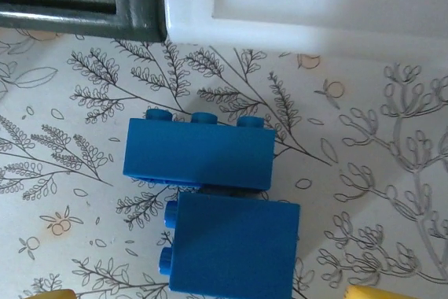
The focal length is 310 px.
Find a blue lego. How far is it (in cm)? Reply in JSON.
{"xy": [233, 249], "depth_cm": 9.5}
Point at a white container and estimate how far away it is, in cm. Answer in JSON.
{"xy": [411, 30], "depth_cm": 9.2}
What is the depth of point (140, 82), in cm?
13.4
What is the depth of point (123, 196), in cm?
13.2
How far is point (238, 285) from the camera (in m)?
0.095
